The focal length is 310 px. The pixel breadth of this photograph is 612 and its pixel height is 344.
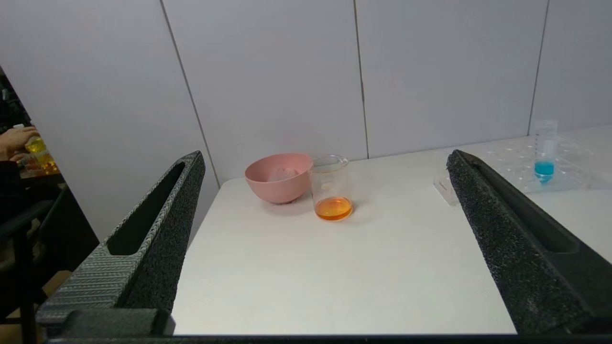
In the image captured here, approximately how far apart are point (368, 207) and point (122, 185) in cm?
67.4

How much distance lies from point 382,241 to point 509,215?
43.6cm

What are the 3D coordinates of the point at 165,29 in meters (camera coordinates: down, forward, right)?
(-0.305, 0.665, -0.299)

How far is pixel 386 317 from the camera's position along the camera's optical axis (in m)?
0.379

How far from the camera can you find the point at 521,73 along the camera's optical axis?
691 mm

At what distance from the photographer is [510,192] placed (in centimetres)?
9.2

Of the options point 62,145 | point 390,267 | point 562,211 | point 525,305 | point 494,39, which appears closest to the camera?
point 525,305

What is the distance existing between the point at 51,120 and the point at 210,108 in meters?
0.405

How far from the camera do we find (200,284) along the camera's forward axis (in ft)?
1.588

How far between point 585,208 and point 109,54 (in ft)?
3.158

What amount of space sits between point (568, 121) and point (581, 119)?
0.029m

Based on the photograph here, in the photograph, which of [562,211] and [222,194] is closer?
[562,211]

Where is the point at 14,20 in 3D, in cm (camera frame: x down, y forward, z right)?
(-32.1, 66.1, -62.1)

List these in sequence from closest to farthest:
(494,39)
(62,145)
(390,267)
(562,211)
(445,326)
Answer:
(445,326) < (390,267) < (562,211) < (494,39) < (62,145)

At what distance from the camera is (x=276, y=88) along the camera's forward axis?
2.365ft

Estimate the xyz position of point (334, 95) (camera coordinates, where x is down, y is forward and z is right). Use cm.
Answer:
(-17.4, 72.8, 7.6)

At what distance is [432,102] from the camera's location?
727 mm

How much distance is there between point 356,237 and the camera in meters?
0.520

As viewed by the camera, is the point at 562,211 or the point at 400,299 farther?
the point at 562,211

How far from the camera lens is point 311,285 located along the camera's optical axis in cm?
44.6

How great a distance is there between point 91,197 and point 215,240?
0.517 m

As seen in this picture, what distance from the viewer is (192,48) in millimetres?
685

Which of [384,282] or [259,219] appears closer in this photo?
[384,282]
